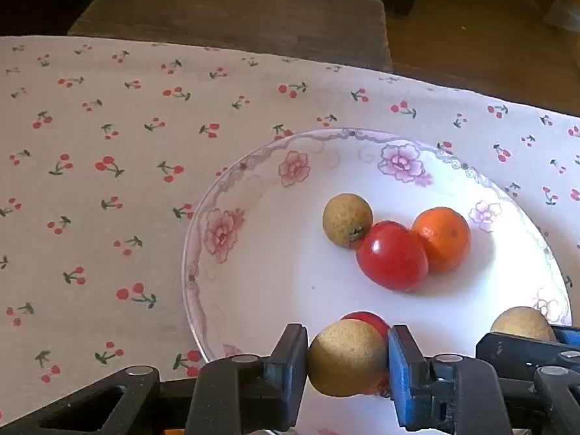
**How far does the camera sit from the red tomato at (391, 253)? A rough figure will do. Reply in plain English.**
The red tomato at (391, 253) sits about 22 cm away.

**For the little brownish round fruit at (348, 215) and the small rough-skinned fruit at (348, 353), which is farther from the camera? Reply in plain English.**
The little brownish round fruit lies farther out.

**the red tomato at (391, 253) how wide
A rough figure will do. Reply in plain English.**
Close to 3 cm.

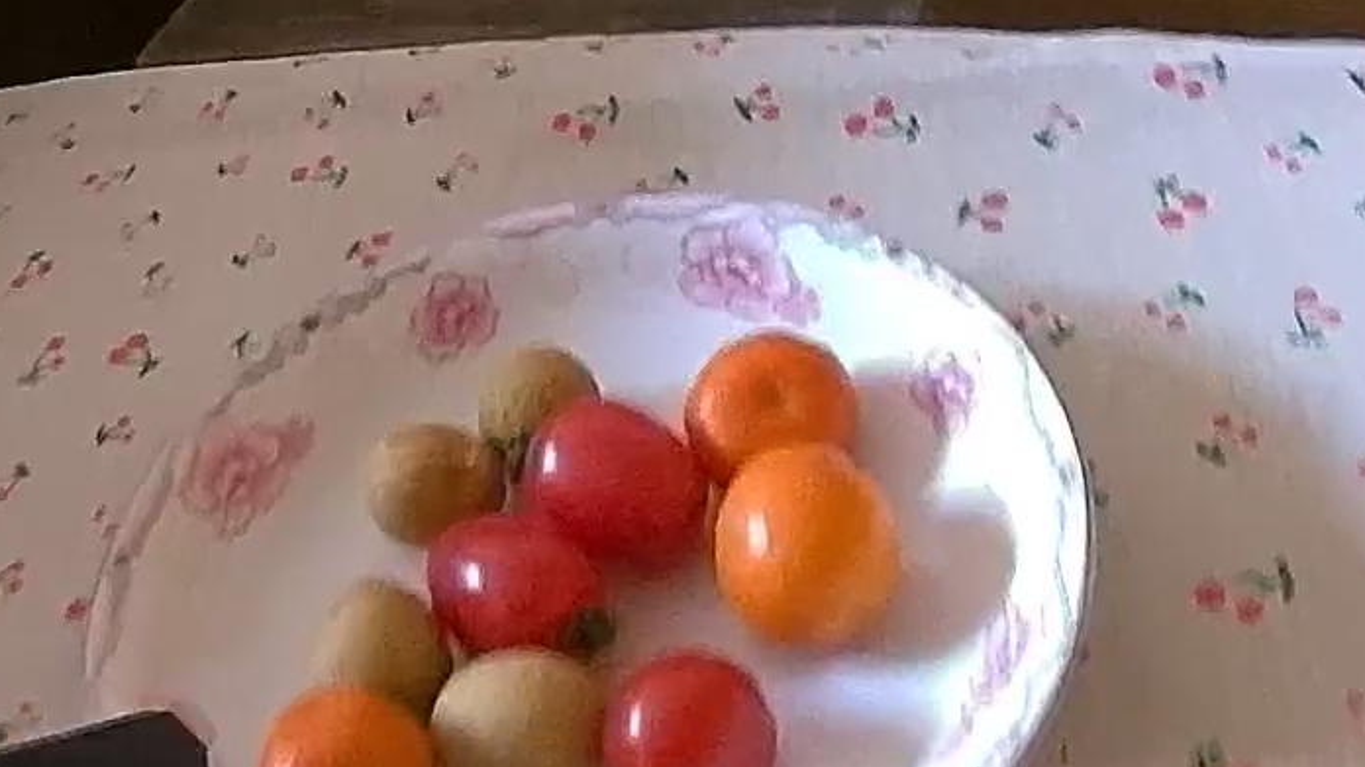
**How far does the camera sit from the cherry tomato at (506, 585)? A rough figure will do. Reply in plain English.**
The cherry tomato at (506, 585) sits about 25 cm away.

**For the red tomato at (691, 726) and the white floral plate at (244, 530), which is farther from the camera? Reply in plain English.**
The white floral plate lies farther out.

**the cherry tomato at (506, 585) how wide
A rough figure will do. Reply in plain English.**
Close to 3 cm.

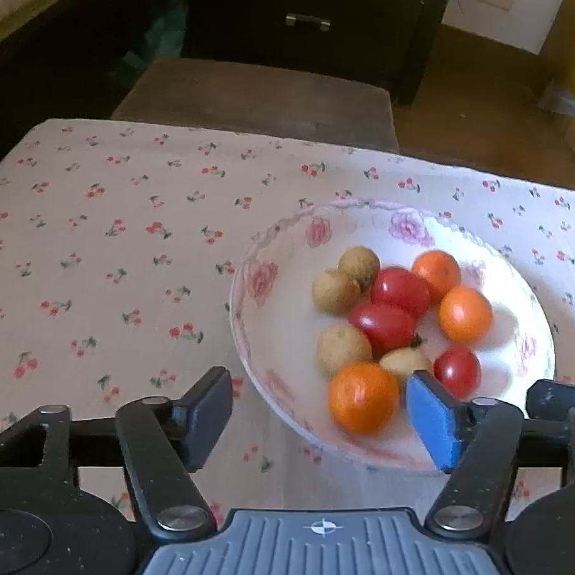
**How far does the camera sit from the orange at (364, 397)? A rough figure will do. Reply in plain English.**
The orange at (364, 397) sits about 21 cm away.

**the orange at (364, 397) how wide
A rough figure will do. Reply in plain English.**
Close to 3 cm.

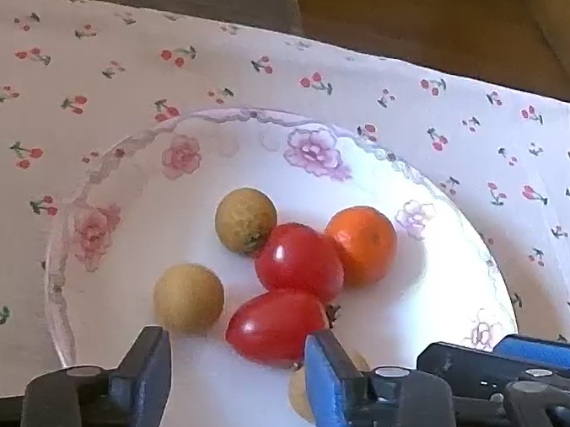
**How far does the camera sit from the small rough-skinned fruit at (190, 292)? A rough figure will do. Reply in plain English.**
The small rough-skinned fruit at (190, 292) sits about 23 cm away.

